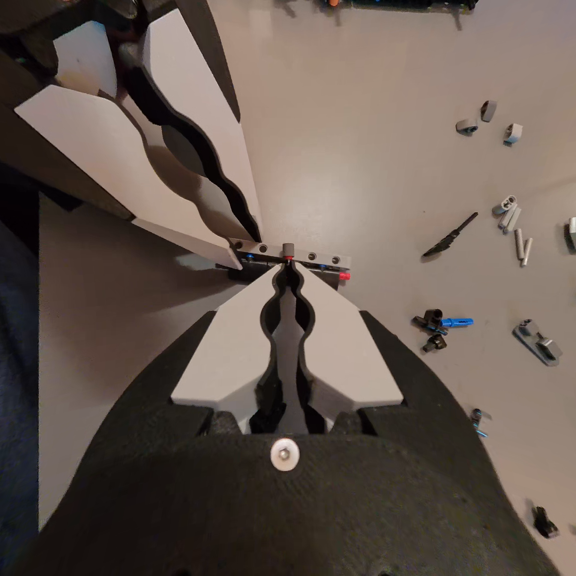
real distance the spot at [60, 93] to the grey bush at [288, 249]: 11 cm
the grey bush at [288, 249] camera depth: 15 cm
sensor-to-spot at [193, 281] distance: 16 cm
